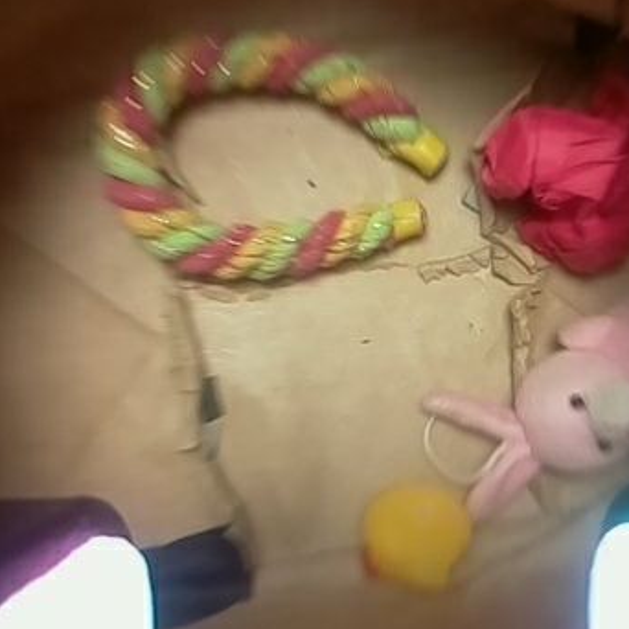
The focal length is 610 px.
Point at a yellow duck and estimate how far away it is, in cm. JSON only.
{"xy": [418, 526], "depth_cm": 17.9}
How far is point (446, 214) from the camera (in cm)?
20.7
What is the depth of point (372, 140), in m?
0.21
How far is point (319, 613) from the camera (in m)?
0.20
